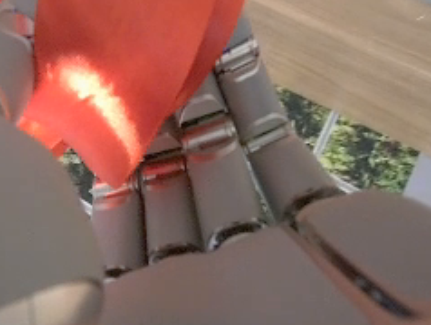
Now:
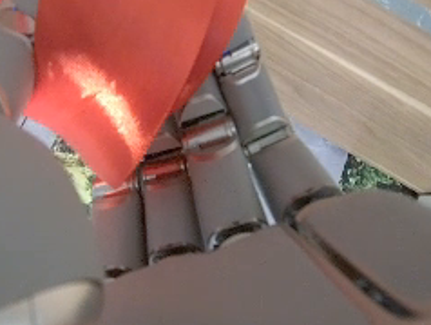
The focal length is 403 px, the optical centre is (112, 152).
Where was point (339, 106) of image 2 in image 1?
out of view
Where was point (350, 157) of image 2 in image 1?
out of view
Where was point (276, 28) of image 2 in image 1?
out of view
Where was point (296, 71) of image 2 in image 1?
out of view
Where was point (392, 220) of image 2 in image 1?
on the gripper
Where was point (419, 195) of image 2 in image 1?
out of view
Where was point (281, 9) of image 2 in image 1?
out of view
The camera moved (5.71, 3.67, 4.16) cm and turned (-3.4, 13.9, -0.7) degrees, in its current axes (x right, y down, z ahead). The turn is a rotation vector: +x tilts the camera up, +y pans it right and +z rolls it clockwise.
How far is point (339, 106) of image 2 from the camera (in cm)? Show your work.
Match in image 1: out of view, so can't triangulate
Depth by eye ≈ 48.9 cm
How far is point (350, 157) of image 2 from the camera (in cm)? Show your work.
Match in image 1: out of view, so can't triangulate
Depth by eye ≈ 59.1 cm
